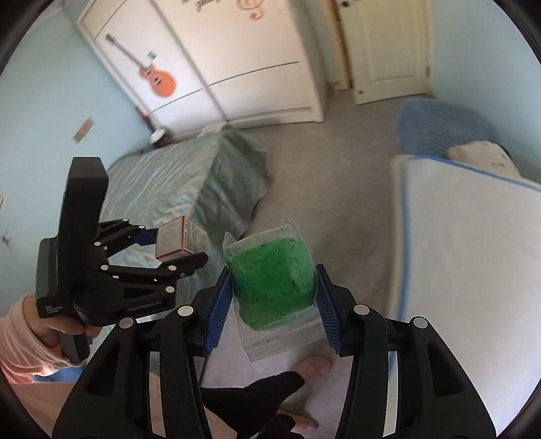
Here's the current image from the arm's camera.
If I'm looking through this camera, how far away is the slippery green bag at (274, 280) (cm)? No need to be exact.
10cm
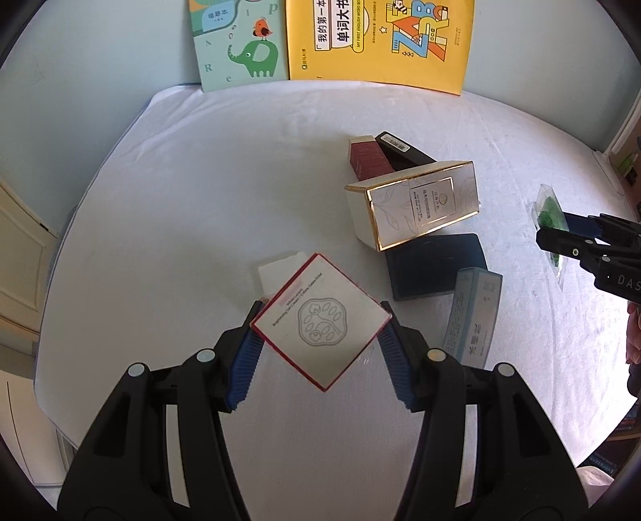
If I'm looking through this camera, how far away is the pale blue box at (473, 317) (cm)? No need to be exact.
14cm
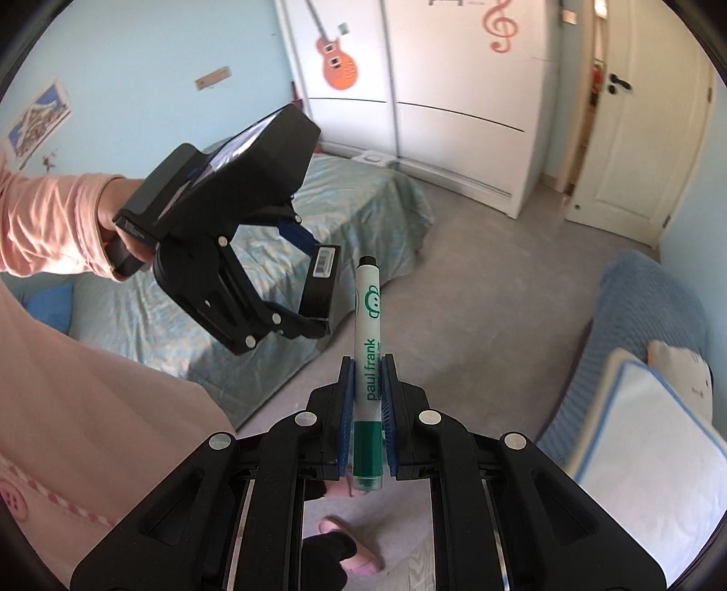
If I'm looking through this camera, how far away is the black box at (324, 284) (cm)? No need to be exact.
21cm
